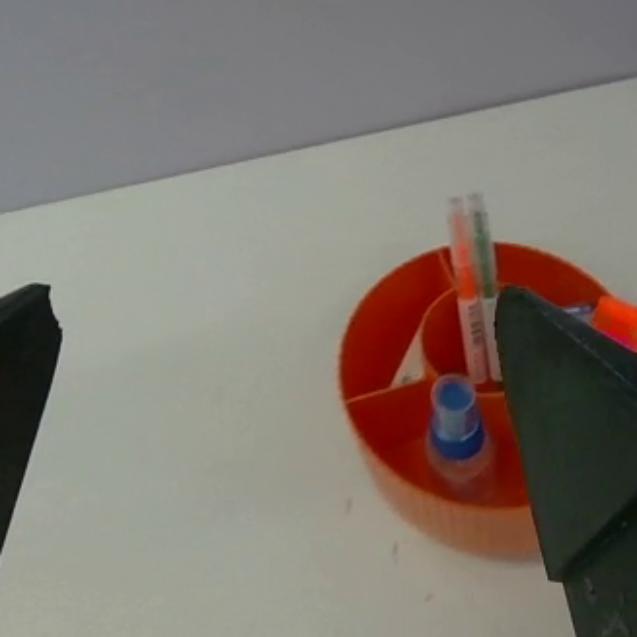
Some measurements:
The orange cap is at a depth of 36.0 centimetres.
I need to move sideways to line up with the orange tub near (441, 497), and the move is 6.7 centimetres right.
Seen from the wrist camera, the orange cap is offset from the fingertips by 15.6 centimetres right.
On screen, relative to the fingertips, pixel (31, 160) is higher.
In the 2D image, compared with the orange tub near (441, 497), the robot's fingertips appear higher.
